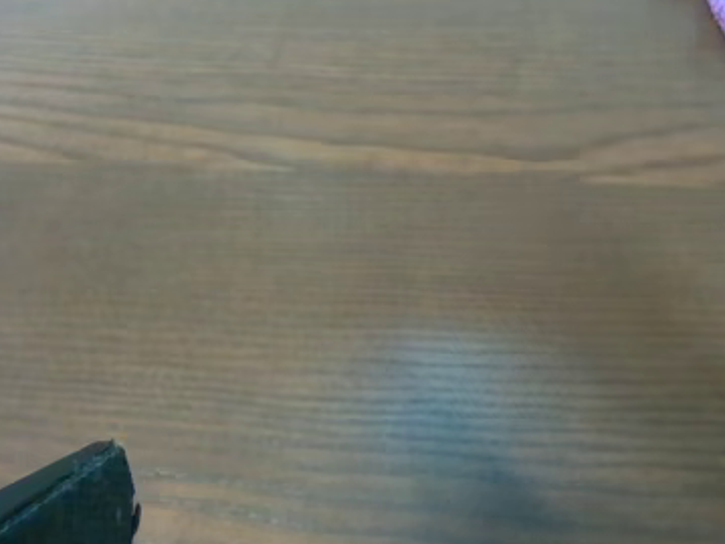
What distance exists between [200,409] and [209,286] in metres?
0.056

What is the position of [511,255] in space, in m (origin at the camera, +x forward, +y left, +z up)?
(0.276, -0.065, 0.007)

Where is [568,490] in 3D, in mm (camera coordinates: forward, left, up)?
(212, -69, -73)

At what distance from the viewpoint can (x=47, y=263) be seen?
0.296 metres

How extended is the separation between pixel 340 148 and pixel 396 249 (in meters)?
0.072

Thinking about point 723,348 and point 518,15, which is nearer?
point 723,348

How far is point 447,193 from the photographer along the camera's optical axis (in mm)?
303

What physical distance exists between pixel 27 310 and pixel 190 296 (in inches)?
2.55

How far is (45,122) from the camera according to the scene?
1.172ft

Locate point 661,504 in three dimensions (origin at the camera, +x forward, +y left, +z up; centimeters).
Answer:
(20.6, -9.9, -7.7)

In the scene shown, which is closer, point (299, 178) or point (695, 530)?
point (695, 530)

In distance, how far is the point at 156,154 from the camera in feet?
1.098

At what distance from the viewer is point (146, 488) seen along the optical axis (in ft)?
0.749

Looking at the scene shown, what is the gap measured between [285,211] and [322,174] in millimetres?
28

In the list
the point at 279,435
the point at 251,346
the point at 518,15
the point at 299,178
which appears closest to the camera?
the point at 279,435

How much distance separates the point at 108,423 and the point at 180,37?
249 mm

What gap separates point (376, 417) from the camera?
0.774 feet

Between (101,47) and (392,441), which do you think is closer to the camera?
(392,441)

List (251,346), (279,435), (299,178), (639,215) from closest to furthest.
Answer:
1. (279,435)
2. (251,346)
3. (639,215)
4. (299,178)

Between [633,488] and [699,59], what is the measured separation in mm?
263

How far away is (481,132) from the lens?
1.077ft

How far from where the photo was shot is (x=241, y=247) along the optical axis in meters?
0.292

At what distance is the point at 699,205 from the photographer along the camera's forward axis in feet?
0.936
